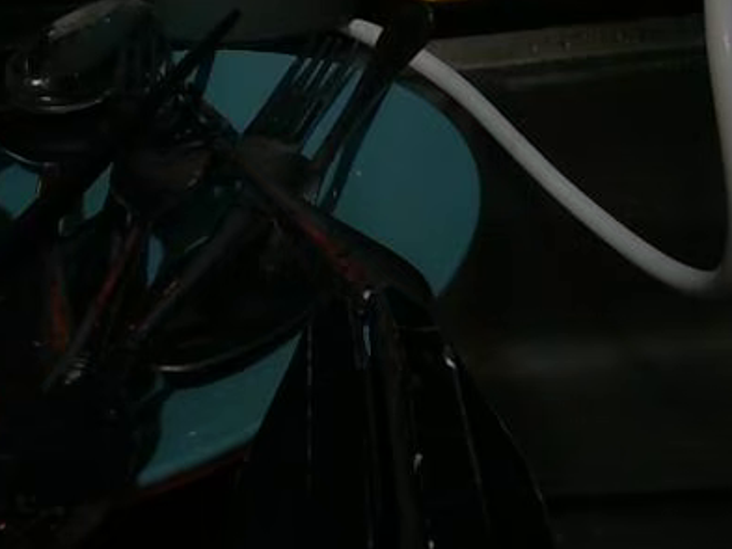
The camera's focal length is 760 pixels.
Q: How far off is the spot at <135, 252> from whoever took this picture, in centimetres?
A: approximately 16.5 cm
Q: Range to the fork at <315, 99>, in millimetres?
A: approximately 245 mm
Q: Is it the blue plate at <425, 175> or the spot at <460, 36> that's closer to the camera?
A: the blue plate at <425, 175>
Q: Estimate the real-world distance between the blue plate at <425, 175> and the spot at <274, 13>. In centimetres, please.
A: approximately 19.0 cm
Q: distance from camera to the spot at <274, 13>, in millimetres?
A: approximately 346 mm
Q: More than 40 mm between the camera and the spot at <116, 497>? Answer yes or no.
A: yes
